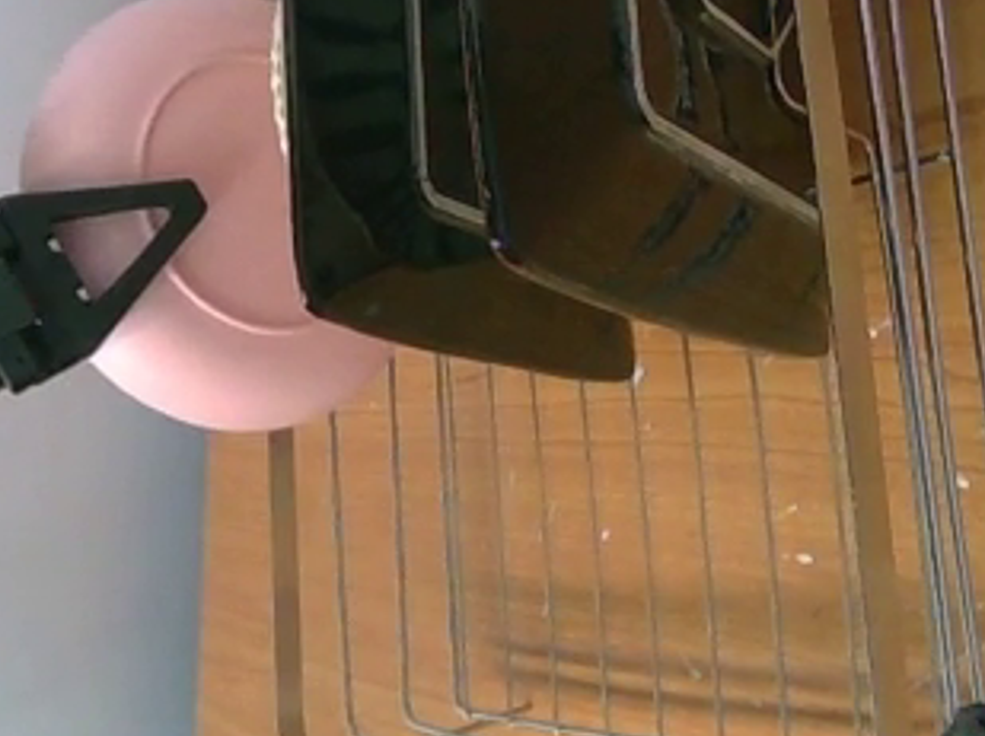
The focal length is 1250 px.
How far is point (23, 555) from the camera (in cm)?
90.2
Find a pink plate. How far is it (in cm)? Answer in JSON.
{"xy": [160, 97], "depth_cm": 50.6}
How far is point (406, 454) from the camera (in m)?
0.67
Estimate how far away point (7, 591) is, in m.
0.89
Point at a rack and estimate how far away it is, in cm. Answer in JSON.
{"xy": [591, 622], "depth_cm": 54.5}
